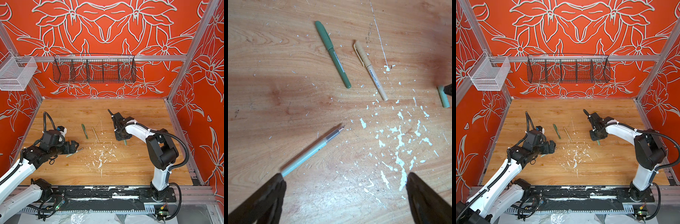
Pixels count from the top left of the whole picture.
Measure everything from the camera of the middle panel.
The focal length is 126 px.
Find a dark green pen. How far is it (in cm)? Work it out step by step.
Location: (332, 54)
Edges: (317, 21), (349, 88)
Size in the image = √((349 - 317)² + (88 - 21)²) = 74 px
Actual size ≈ 14.1 cm
Depth = focal length × actual size / size in the image = 126 × 14.1 / 74 = 24.0 cm
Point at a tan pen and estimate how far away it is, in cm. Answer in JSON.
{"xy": [371, 70], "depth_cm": 27.3}
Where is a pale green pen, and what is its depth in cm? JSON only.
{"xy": [311, 151], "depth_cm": 20.7}
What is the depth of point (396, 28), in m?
0.33
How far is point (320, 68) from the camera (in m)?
0.25
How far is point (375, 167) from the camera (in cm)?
24.8
